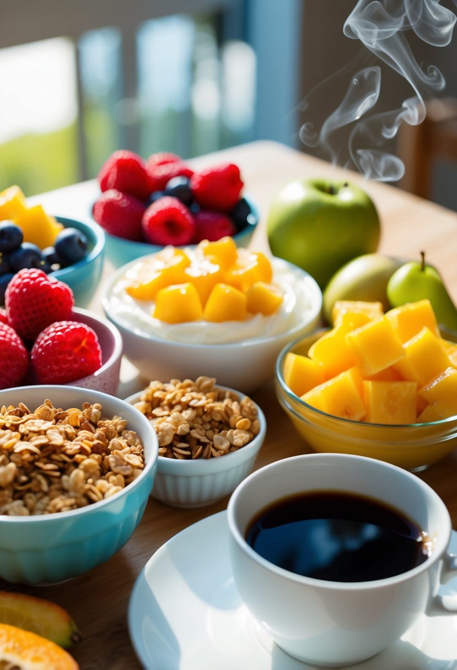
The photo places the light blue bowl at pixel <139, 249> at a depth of 0.77 m.
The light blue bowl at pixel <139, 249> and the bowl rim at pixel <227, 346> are 0.14 m apart.
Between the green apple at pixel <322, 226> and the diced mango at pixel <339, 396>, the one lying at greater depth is the green apple.
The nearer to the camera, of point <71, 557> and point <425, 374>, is point <71, 557>.
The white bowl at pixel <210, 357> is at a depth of 0.66 m.
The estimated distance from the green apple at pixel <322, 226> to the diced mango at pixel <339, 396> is 0.21 m.
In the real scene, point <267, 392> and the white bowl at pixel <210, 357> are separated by 0.05 m, point to point.
